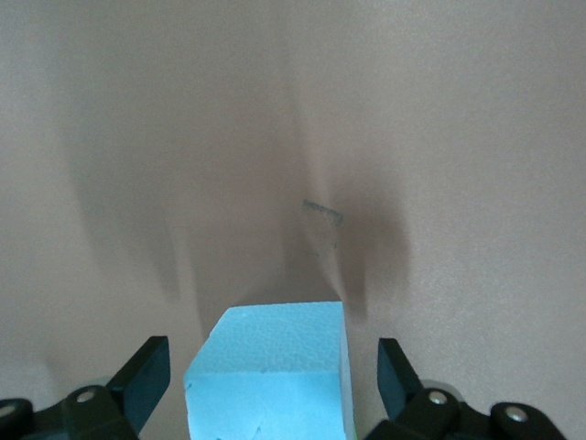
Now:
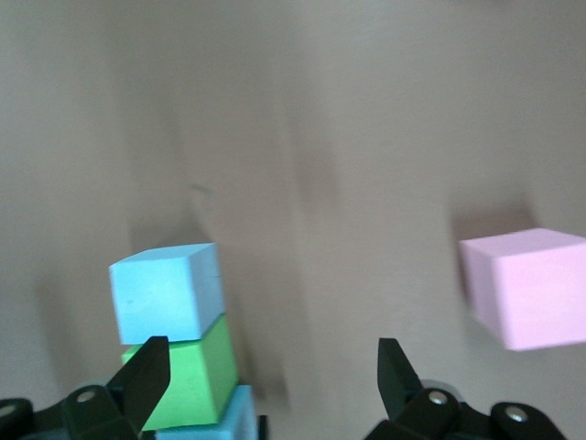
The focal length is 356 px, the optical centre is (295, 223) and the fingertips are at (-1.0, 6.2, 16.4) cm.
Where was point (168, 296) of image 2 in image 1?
[291, 438]
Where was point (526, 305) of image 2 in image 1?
out of view
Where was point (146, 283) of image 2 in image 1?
[248, 412]
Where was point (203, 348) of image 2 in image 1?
out of view
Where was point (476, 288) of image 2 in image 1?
out of view
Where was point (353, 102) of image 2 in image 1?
out of view
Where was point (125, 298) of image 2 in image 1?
[209, 435]
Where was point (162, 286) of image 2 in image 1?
[281, 419]
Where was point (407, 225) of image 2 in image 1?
out of view
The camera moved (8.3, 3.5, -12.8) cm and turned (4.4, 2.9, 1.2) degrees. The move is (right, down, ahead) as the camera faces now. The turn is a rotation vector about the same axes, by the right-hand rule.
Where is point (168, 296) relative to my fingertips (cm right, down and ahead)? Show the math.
In image 1: (291, 438)
Lens distortion: small
With the camera's turn undone = (291, 438) rotated by (-4.4, -2.9, -1.2) degrees = (277, 478)
Parallax in y = 478 - 296 = 182 px
Pixels from centre = 478 - 223 = 255 px
Depth = (focal length × move down - pixels from centre × move ahead) / parallax = (356 × 3.5 - 255 × (-12.8)) / 182 = (1246 - (-3264)) / 182 = 4510 / 182 = 24.8 cm
Right of the camera ≈ -9.0 cm
Down from the camera ≈ 5.1 cm
From the fingertips = (right, down, depth) - fingertips = (-9.0, 5.1, 24.8) - (-1.0, 6.2, 16.4) = (-8.0, -1.1, 8.4) cm
Between the fingers? no
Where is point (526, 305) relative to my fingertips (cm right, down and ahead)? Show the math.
In image 1: out of view, so can't triangulate
Depth ≈ 22.1 cm
Right of the camera ≈ 14.5 cm
Down from the camera ≈ 5.1 cm
From the fingertips = (right, down, depth) - fingertips = (14.5, 5.1, 22.1) - (-1.0, 6.2, 16.4) = (15.5, -1.1, 5.7) cm
Between the fingers? no
